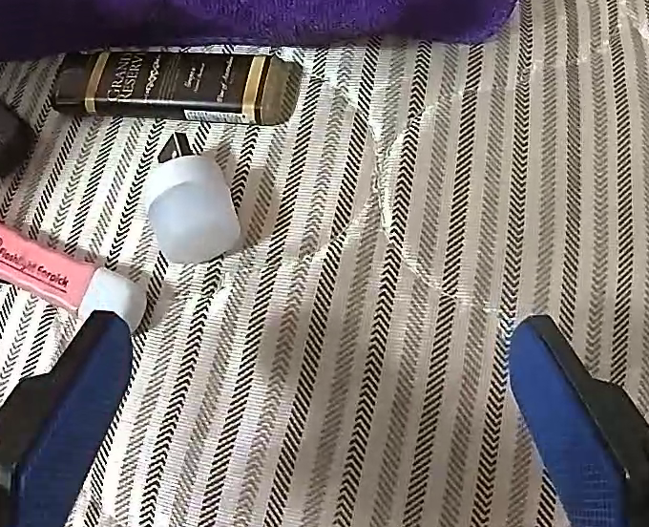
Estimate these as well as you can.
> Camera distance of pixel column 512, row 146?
6.3 in
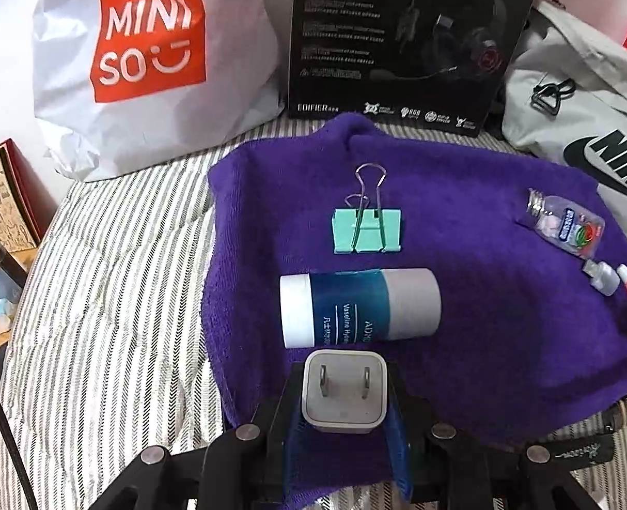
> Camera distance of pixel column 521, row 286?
7.2 in
